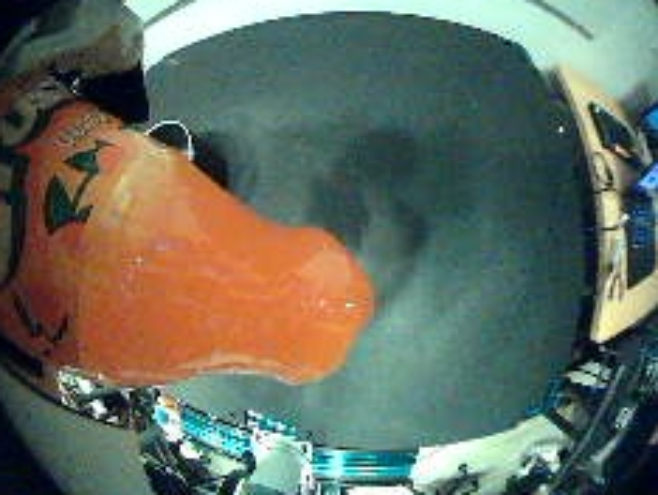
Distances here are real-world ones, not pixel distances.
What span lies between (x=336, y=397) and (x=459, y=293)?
22.8 centimetres

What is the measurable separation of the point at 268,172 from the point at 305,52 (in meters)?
0.292

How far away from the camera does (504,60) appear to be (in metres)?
0.257

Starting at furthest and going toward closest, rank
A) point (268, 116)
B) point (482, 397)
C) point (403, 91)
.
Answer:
point (268, 116) → point (403, 91) → point (482, 397)

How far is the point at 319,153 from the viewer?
1.010 feet

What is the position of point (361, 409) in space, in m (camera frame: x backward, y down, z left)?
(-0.268, 0.238, -0.043)

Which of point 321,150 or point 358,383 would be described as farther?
point 321,150

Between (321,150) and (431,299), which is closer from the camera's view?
(431,299)

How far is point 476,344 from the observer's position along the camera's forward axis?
24.7 centimetres

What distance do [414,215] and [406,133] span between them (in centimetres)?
13.1

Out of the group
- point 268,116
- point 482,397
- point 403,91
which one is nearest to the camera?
point 482,397

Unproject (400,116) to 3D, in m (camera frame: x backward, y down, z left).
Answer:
(-0.290, -0.207, -0.113)

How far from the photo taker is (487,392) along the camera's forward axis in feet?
0.773

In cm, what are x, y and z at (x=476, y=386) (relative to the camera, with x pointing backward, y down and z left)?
(-24.0, 21.5, -21.2)

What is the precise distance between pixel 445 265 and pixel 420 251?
0.132 ft

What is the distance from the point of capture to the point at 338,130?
12.03 inches

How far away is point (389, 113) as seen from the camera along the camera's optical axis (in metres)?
0.293

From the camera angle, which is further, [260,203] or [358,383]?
[260,203]

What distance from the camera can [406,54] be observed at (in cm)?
29.6

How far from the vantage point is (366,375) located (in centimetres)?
27.1

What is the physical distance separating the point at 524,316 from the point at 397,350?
0.661ft

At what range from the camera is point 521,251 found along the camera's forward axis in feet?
0.796

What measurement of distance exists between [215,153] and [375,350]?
16.41 inches
